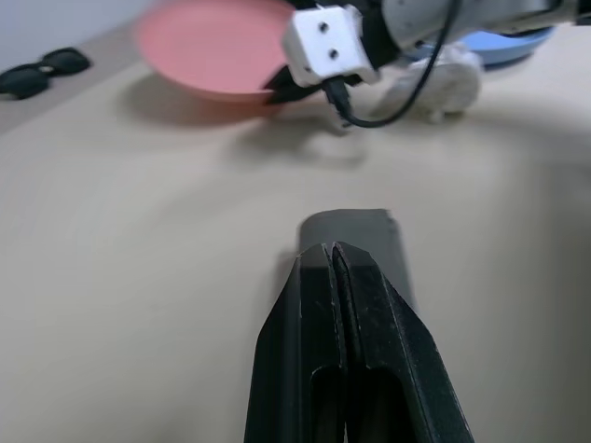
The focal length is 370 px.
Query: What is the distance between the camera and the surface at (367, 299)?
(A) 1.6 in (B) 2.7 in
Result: B
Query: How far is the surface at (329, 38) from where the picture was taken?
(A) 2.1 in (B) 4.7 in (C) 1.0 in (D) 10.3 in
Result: D
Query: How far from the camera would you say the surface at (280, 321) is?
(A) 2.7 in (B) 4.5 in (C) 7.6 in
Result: A
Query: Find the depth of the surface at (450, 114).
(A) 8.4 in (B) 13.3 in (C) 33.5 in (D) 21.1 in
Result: B
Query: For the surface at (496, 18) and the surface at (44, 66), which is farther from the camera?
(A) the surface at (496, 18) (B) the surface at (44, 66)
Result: B
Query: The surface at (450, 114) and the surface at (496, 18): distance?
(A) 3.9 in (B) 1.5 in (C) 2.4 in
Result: A
